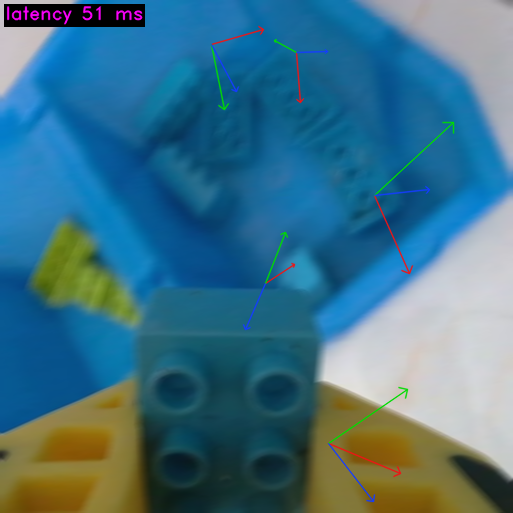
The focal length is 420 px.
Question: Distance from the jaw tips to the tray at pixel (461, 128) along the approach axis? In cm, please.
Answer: 10.1

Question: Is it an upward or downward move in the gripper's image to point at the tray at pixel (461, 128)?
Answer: up

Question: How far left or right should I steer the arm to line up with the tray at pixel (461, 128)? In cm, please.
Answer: 9.3 to the right

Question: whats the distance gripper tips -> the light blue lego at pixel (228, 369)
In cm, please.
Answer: 3.1

